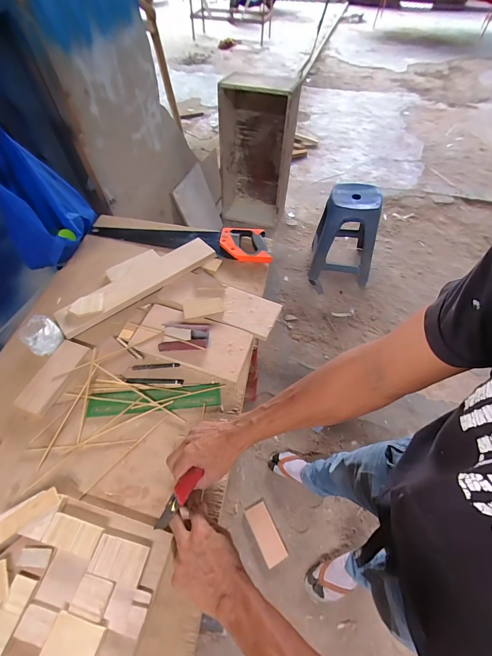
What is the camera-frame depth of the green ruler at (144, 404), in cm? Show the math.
Opposite edges: (88, 404), (221, 395)
True size parallel to the image plane ≈ 26.5 cm
Size in the image = √((221 - 88)² + (404 - 395)²) = 133 px
Focal length ≈ 300 px
Distance from the camera = focal length × true size / size in the image = 300 × 26.5 / 133 = 59.8 cm
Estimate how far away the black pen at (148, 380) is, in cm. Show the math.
Opposite edges: (121, 379), (183, 383)
True size parallel to the image plane ≈ 12.7 cm
Size in the image = √((183 - 121)² + (383 - 379)²) = 62 px
Distance from the camera = focal length × true size / size in the image = 300 × 12.7 / 62 = 61.5 cm
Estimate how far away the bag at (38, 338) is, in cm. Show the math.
Opposite edges: (26, 321), (56, 350)
True size parallel to the image plane ≈ 8.7 cm
Size in the image = √((56 - 26)² + (350 - 321)²) = 42 px
Distance from the camera = focal length × true size / size in the image = 300 × 8.7 / 42 = 62.1 cm
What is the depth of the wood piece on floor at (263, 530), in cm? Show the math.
Opposite edges: (252, 505), (279, 564)
True size parallel to the image plane ≈ 24.5 cm
Size in the image = √((279 - 252)² + (564 - 505)²) = 65 px
Distance from the camera = focal length × true size / size in the image = 300 × 24.5 / 65 = 113.1 cm
